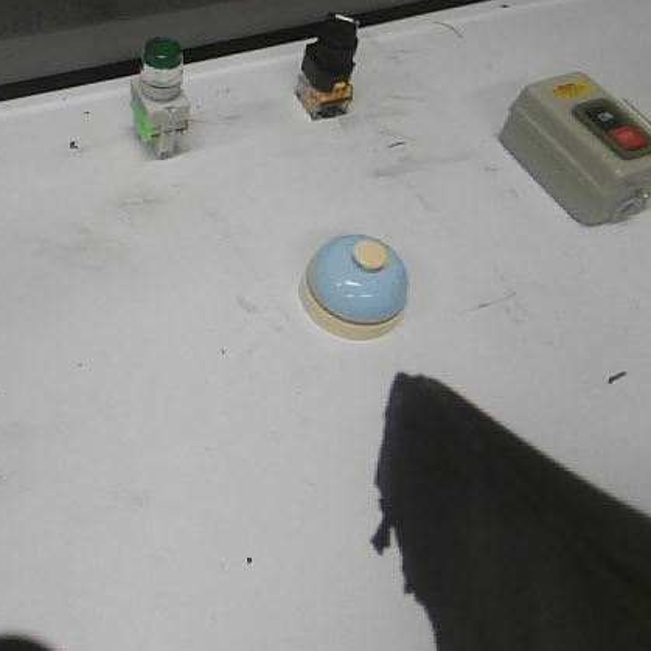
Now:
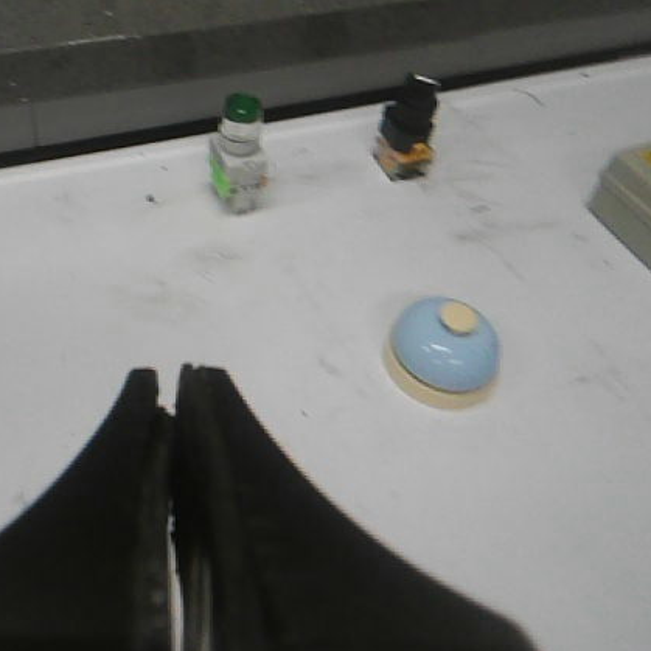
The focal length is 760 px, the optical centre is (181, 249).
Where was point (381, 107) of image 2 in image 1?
[304, 45]
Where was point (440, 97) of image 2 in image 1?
[361, 33]
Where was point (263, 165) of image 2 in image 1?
[184, 109]
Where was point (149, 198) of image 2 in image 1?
[72, 144]
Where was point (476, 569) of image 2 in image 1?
hidden
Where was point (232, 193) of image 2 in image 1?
[154, 137]
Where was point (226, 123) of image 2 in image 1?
[146, 69]
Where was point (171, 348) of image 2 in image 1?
[93, 297]
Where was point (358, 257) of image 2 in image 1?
[278, 197]
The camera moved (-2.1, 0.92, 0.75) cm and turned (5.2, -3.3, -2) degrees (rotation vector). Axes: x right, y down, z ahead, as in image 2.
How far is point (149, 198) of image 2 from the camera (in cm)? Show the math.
Match in image 1: (72, 144)
Lens distortion: small
Corrected for the turn = (72, 144) rotated by (-5.2, 3.3, 2) degrees = (120, 211)
Disparity in x = 120 - 149 = -29 px
Pixels from centre = 120 - 181 = -61 px
Depth = (focal length · move right - pixels from centre · move ahead) / disparity = (760 · (-2.1) - (-61) · 0.75) / (-29) = (-1596 - (-45.75)) / (-29) = -1550.25 / (-29) = 53.5 cm
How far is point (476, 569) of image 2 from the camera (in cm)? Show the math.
Match in image 1: hidden, so can't triangulate
Depth by eye ≈ 36.4 cm
